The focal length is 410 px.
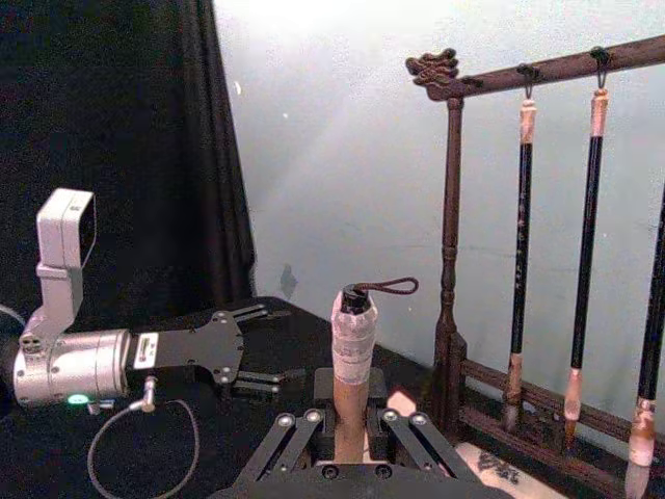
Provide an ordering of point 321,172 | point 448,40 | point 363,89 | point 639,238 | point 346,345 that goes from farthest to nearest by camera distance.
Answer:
point 321,172 > point 363,89 > point 448,40 > point 639,238 > point 346,345

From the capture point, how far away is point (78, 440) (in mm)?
460

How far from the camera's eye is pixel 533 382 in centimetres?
44.6

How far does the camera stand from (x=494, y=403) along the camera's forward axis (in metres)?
0.48

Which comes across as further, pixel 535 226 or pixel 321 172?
pixel 321 172

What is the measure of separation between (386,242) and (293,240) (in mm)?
258

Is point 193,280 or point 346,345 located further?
point 193,280

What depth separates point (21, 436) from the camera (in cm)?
47.5

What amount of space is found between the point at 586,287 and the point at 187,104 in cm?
86.1

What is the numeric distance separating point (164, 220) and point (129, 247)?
0.303ft

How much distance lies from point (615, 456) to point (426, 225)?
12.07 inches

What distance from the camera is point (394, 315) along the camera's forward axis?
0.61 metres

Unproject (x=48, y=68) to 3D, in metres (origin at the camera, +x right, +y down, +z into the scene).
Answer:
(-0.526, -0.340, 0.756)

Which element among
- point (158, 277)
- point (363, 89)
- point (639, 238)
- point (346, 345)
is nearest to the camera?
point (346, 345)

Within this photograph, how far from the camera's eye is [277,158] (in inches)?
31.23

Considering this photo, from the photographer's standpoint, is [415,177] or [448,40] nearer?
[448,40]

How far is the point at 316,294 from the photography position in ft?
2.54

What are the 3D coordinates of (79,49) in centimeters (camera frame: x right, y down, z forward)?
(-48.2, -38.6, 77.9)

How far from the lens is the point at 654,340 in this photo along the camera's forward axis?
0.779 feet

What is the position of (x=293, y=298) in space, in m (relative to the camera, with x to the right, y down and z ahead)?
(-0.075, 0.101, 0.846)

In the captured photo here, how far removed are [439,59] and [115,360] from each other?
357 millimetres

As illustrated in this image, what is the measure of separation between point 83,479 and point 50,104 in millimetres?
681

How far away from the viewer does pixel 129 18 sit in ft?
2.68
